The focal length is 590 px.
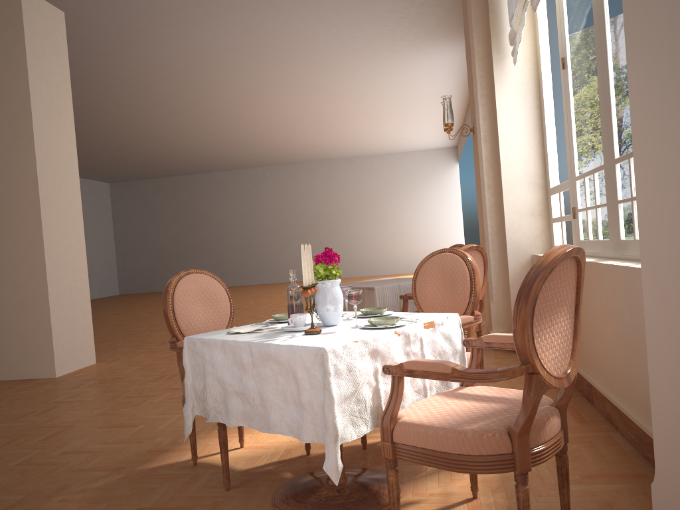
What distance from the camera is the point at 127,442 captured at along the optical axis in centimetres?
326

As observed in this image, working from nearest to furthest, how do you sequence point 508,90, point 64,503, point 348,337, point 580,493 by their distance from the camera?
point 348,337 < point 580,493 < point 64,503 < point 508,90

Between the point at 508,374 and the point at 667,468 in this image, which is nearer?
the point at 667,468

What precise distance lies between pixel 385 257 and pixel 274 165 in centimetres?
490

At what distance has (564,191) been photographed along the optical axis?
13.9 ft

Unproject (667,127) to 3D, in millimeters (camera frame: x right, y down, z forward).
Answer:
(616, -254, 1108)

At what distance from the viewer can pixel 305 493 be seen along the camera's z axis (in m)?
2.27

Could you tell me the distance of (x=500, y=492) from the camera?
88.0 inches

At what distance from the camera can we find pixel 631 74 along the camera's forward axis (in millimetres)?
1270

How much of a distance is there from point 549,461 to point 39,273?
476 cm

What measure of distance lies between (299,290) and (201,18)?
20.3 feet

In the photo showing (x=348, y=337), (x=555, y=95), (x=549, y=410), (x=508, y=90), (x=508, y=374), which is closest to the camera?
(x=508, y=374)

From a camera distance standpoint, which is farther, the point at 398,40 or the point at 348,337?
the point at 398,40

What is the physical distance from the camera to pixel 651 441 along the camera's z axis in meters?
2.36

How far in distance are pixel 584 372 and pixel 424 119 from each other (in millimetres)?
11929

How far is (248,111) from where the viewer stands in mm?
12335

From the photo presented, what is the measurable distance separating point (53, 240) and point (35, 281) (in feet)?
1.37

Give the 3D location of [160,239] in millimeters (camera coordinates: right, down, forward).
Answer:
(-6346, -805, 20805)

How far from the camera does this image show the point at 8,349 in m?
5.52

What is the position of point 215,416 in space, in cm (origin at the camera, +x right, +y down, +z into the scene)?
(-46, 57, 217)

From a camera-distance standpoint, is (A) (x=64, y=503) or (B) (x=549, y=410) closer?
(B) (x=549, y=410)

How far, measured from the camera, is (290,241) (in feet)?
65.9

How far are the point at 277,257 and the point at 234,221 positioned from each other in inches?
76.6
